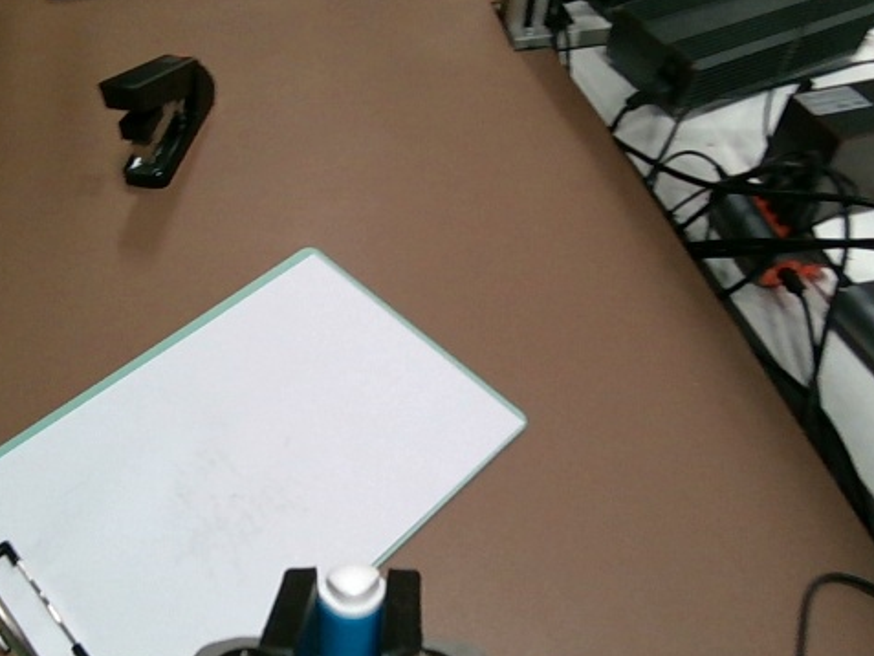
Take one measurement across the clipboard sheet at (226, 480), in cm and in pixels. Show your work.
Physical size ~ 28.1 cm
Edge pixels: (47, 598), (434, 346)
Size in the image = sqrt((434 - 47)**2 + (598 - 346)**2) = 462 px
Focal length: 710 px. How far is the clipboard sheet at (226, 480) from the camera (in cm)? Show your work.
Depth = focal length * physical size / size in the image = 710 * 28.1 / 462 = 43.2 cm
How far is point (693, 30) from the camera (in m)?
0.655
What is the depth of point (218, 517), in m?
0.419
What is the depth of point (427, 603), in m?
0.394
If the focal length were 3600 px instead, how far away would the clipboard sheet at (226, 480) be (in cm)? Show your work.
Depth = focal length * physical size / size in the image = 3600 * 28.1 / 462 = 219.0 cm
